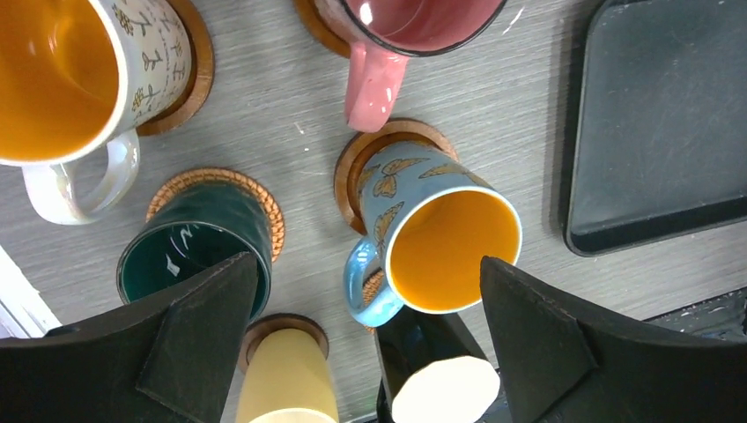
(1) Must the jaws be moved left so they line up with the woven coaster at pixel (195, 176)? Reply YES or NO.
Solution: YES
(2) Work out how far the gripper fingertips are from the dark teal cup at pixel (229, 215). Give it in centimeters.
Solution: 12.6
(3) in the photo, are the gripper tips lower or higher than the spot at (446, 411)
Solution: higher
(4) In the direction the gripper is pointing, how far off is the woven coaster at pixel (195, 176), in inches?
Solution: 5.1
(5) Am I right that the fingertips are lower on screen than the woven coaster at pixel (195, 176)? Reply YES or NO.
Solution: YES
